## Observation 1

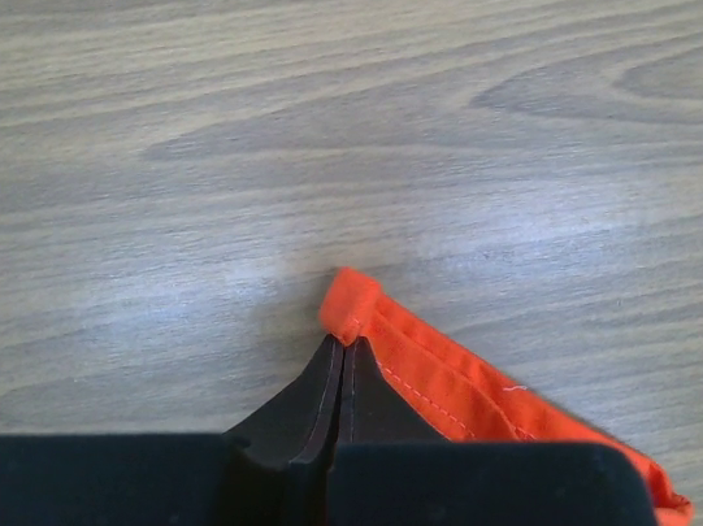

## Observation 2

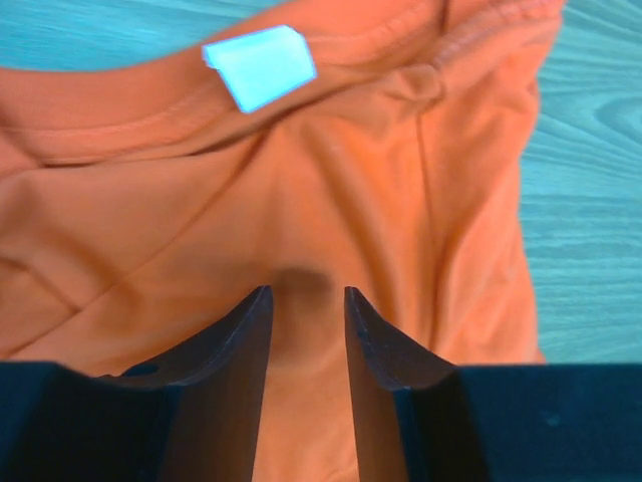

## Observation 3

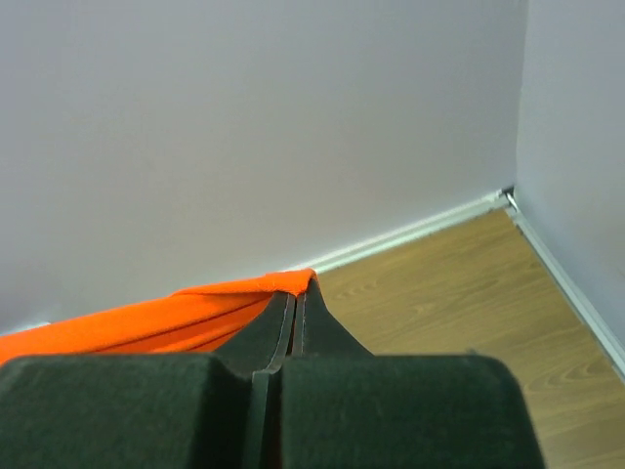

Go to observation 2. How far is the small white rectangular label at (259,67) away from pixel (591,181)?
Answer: 18.9cm
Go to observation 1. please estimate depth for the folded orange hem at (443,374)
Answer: 15.6cm
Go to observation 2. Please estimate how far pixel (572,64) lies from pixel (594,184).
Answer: 6.5cm
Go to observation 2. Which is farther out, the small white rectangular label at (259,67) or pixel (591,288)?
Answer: pixel (591,288)
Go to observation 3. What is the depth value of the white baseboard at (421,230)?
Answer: 72.5cm
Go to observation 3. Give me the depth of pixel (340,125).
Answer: 55.0cm
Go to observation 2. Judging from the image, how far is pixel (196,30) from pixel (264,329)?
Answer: 10.5cm
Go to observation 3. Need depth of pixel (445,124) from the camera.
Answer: 58.2cm
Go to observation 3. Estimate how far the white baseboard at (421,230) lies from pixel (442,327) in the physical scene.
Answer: 19.8cm
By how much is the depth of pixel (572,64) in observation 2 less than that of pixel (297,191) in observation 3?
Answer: 44.0cm
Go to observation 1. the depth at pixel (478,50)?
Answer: 15.3cm
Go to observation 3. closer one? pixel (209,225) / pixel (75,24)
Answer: pixel (75,24)
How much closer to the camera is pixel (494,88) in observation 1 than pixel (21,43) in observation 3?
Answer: 25.4cm
